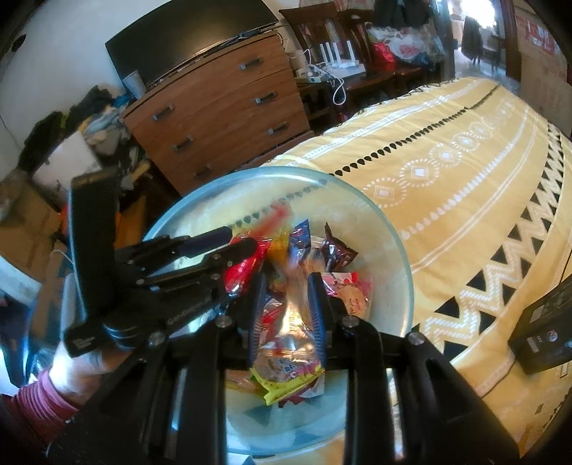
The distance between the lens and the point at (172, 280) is 130 millimeters.
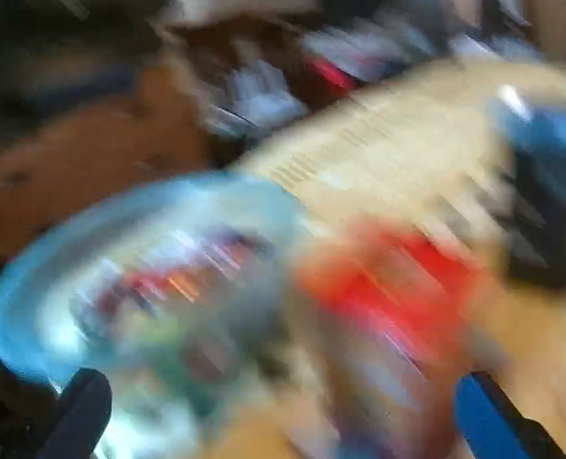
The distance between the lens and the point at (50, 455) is 68 millimeters.
